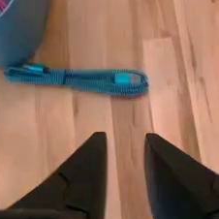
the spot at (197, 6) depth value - 38.3 centimetres
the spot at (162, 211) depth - 8.8 centimetres
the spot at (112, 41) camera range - 38.2 centimetres
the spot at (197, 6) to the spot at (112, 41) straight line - 11.2 centimetres
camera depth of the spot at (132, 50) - 37.6 centimetres
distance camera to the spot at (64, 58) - 38.2 centimetres
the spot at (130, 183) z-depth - 33.4 centimetres
